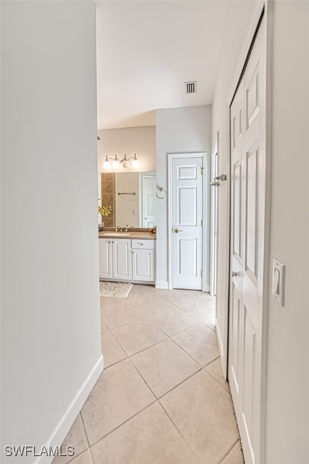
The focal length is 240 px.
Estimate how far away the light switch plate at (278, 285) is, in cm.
74.7
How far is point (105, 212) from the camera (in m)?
4.500
